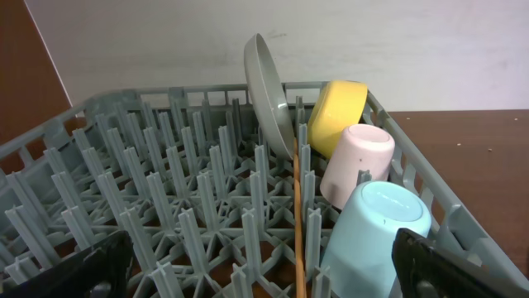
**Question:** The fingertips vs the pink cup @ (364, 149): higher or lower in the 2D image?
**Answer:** Lower.

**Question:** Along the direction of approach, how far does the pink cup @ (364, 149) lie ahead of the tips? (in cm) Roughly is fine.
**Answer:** 18 cm.

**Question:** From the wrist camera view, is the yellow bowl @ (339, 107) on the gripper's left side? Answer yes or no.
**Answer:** No.

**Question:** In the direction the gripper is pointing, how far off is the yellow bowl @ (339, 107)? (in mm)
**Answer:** 253 mm.

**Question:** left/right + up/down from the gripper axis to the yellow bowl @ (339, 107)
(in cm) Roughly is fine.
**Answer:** Right 9 cm / down 3 cm.

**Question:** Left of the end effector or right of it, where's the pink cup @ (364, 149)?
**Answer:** Right.

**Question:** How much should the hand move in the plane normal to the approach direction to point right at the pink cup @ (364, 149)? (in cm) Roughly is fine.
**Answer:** Right 10 cm / down 5 cm.

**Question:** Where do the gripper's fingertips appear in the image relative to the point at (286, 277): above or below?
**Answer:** Above.

